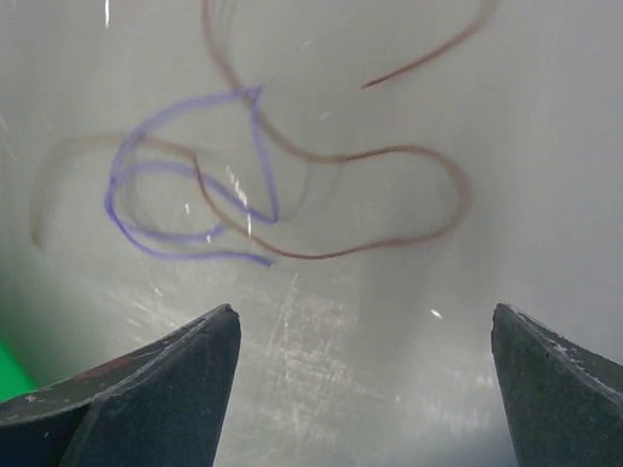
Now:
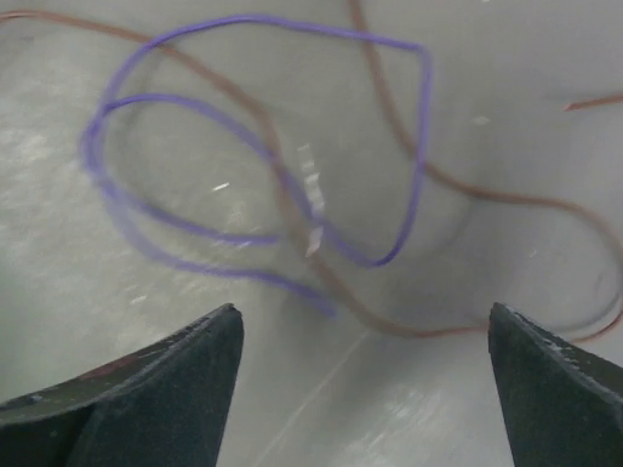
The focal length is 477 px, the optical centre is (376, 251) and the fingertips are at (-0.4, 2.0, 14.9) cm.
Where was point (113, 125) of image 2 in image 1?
[121, 190]
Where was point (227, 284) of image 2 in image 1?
[205, 266]
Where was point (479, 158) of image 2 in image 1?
[333, 137]
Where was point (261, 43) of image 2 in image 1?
[187, 116]
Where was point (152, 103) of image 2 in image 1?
[138, 171]
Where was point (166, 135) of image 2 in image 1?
[151, 188]
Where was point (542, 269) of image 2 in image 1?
[398, 195]
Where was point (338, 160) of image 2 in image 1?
[249, 169]
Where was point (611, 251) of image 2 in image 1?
[442, 169]
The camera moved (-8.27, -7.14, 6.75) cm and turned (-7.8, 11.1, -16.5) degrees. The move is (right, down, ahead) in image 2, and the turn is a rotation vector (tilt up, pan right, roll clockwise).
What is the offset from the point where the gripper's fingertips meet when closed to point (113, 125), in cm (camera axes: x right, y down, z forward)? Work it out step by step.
Match in image 1: (121, 190)
Lens distortion: small
Corrected for the turn = (121, 190) rotated by (7.8, -11.1, 16.5) degrees = (18, 11)
Parallax in y = 11 − 125 = -114 px
Pixels from centre = 11 − 251 = -240 px
Depth = (focal length × move down − pixels from centre × move ahead) / parallax = (477 × (-7.14) − (-240) × 6.75) / (-114) = (-3405.78 − (-1620)) / (-114) = -1785.78 / (-114) = 15.7 cm
Right of the camera ≈ -8.8 cm
Down from the camera ≈ -4.2 cm
From the fingertips = (right, down, depth) − fingertips = (-8.8, -4.2, 15.7) − (-0.4, 2.0, 14.9) = (-8.4, -6.2, 0.8) cm
Between the fingers? no
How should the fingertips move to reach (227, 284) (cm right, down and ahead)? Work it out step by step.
Match in image 1: (205, 266)
Lens distortion: small
Corrected for the turn = (205, 266) rotated by (7.8, -11.1, 16.5) degrees = (103, 131)
Parallax in y = 131 − 284 = -153 px
Pixels from centre = 131 − 251 = -120 px
Depth = (focal length × move down − pixels from centre × move ahead) / parallax = (477 × (-7.14) − (-120) × 6.75) / (-153) = (-3405.78 − (-810)) / (-153) = -2595.78 / (-153) = 17.0 cm
Right of the camera = (x − centre x) × depth / focal length = (227 − 376) × 17.0 / 477 = -5.3 cm
Down from the camera = (y − centre y) × depth / focal length = (284 − 251) × 17.0 / 477 = 1.2 cm
From the fingertips = (right, down, depth) − fingertips = (-5.3, 1.2, 17.0) − (-0.4, 2.0, 14.9) = (-4.9, -0.8, 2.1) cm
Between the fingers? no
